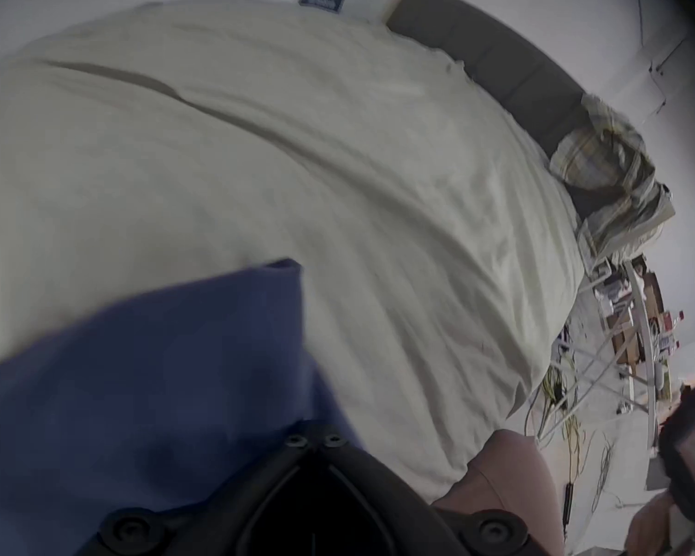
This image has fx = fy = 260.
Q: Do you think the surface at column 182, row 150 or the surface at column 421, row 124 is closer to the camera?
A: The surface at column 182, row 150 is nearer the lens.
Q: From this vantage point, how far off is the surface at column 359, row 337, in centimeters?
A: 14.6cm, roughly.
Q: Is the surface at column 322, row 101 or is the surface at column 399, row 431 the farther one from the camera?
A: The surface at column 322, row 101 is further.
